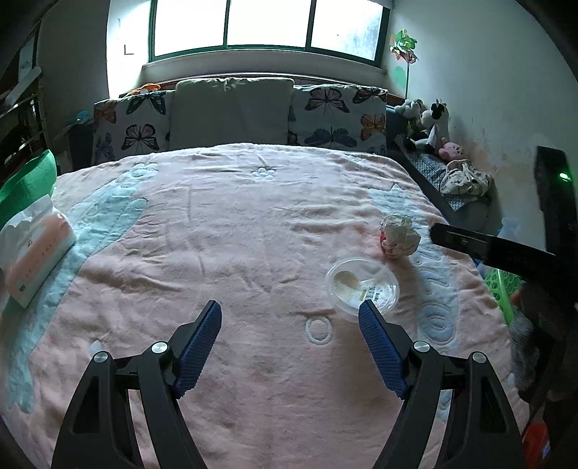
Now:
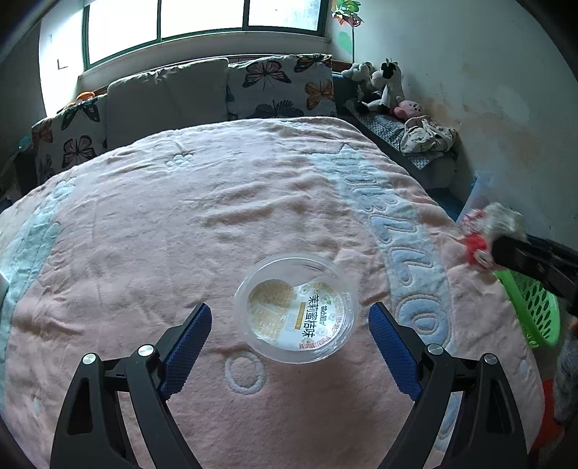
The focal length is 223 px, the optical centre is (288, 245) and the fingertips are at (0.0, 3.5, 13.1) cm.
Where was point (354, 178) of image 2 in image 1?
[400, 213]
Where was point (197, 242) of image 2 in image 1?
[288, 240]
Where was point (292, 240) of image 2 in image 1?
[356, 250]
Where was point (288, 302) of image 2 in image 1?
[355, 287]
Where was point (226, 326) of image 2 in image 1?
[310, 298]
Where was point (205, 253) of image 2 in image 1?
[295, 249]
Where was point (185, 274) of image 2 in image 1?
[279, 260]
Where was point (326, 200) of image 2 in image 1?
[379, 227]
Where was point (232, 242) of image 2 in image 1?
[313, 245]
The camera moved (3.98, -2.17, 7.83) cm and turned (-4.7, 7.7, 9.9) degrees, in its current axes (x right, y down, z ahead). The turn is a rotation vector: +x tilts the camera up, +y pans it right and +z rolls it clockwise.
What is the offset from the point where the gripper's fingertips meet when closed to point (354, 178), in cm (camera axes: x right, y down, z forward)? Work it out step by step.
In image 1: (400, 213)
Lens distortion: too large to triangulate
Depth: about 26.8 cm
Right of the camera: about 8.5 cm
Down from the camera: about -8.7 cm
From the fingertips = (right, down, depth) - fingertips = (8.5, -8.7, 26.8) - (0.0, 3.5, 13.1) = (8.5, -12.2, 13.7) cm
Between the fingers? no
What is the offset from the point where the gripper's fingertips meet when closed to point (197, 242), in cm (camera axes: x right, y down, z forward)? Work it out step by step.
In image 1: (288, 240)
Lens distortion: too large to triangulate
Depth: about 17.9 cm
Right of the camera: about -7.8 cm
Down from the camera: about -0.2 cm
From the fingertips = (right, down, depth) - fingertips = (-7.8, -0.2, 17.9) - (0.0, 3.5, 13.1) = (-7.8, -3.7, 4.8) cm
Between the fingers? no
